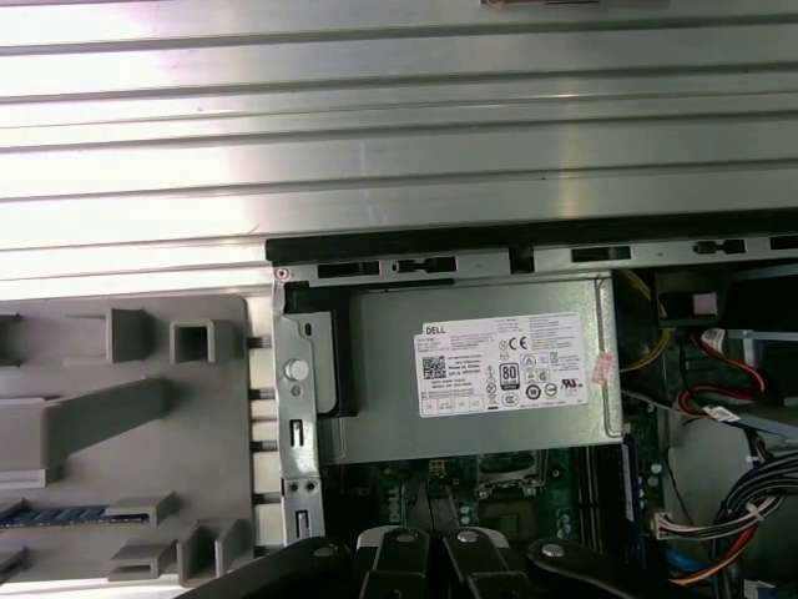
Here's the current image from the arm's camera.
**What's your best estimate of how long the power supply is? Report lengths in centimetres. Digits only.**
12.0

**How wide is the power supply, for grasping purposes? Report lengths in centimetres. Digits only.**
7.9

**Out of the memory stick and the power supply, which is closer in?**
power supply

